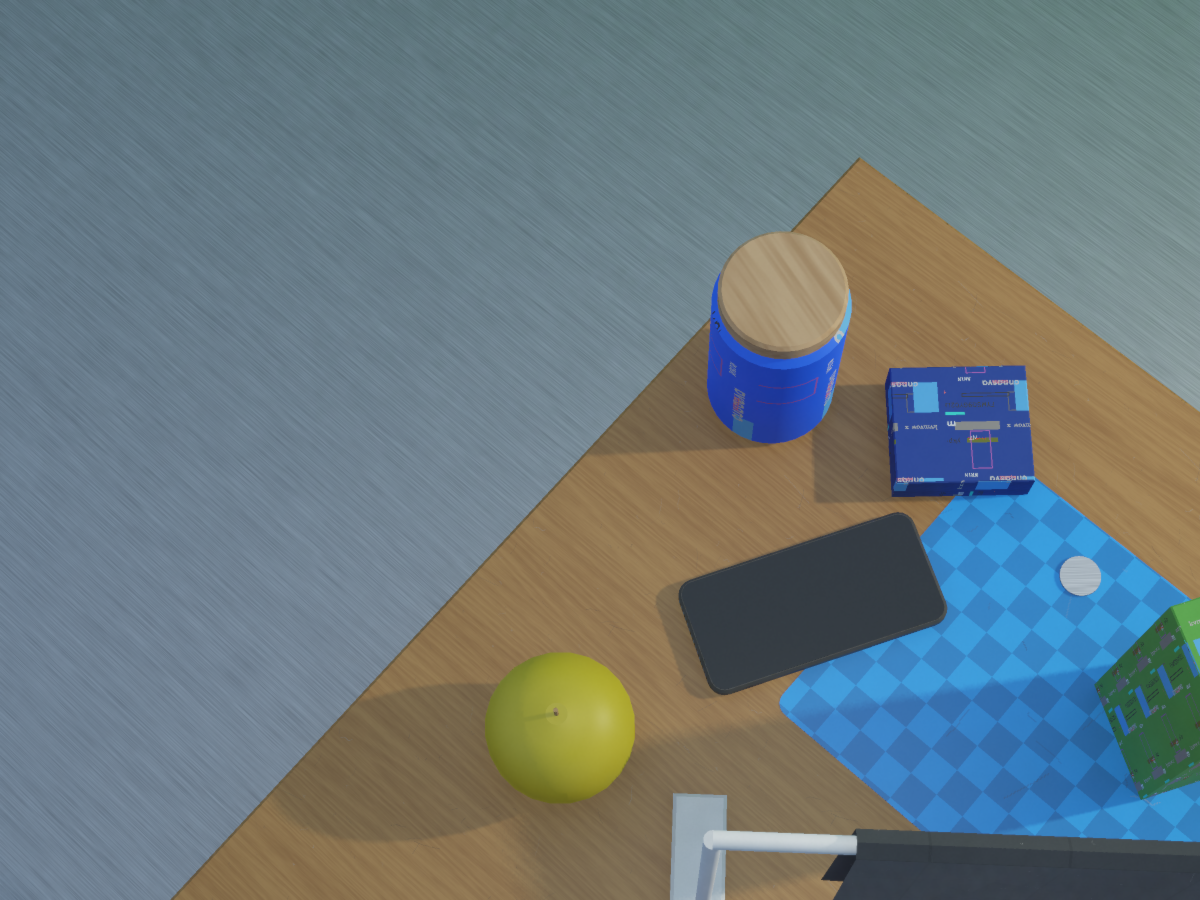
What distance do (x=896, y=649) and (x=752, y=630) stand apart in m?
0.084

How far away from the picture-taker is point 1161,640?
0.980 metres

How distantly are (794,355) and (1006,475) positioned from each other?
0.172 metres

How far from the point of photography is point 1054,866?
680 millimetres

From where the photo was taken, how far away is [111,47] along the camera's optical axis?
2.297 meters

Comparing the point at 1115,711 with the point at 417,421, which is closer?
the point at 1115,711

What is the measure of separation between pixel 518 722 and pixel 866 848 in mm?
395

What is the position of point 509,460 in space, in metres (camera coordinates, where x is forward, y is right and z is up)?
(2.117, -0.097, -0.011)

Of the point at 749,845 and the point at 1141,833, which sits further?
the point at 1141,833

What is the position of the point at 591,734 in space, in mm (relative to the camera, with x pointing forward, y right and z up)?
(1050, -5, -152)

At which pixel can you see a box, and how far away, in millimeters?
(959, 431), 1145 millimeters

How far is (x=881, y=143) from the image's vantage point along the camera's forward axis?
2.225 metres

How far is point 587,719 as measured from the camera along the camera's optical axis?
1.051 m

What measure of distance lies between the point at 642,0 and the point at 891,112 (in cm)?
32.0

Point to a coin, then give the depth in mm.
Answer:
(1080, 576), 1141 mm

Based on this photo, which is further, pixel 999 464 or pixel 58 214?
pixel 58 214

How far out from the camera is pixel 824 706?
1123 mm

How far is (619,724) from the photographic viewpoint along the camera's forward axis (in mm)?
1061

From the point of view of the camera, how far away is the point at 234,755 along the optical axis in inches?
79.63
